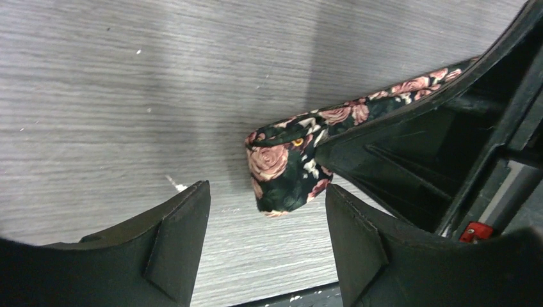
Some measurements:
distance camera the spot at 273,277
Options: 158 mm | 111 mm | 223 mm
223 mm

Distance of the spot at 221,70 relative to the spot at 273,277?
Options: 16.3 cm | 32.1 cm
16.3 cm

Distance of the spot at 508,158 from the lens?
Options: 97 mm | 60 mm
97 mm

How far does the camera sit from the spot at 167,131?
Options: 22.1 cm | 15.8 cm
15.8 cm

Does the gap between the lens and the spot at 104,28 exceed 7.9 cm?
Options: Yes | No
Yes

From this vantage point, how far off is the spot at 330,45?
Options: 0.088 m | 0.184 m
0.184 m

